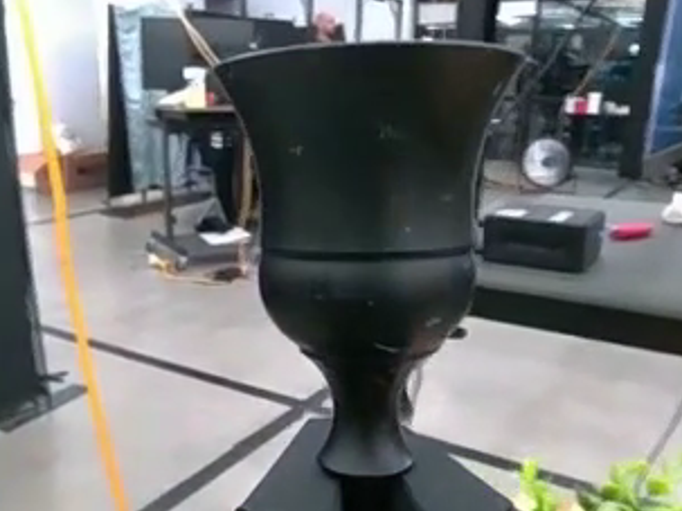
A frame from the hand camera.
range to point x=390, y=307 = 87 mm
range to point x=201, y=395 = 2606 mm
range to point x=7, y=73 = 2328 mm
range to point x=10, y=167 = 2353 mm
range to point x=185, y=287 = 3878 mm
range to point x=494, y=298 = 777 mm
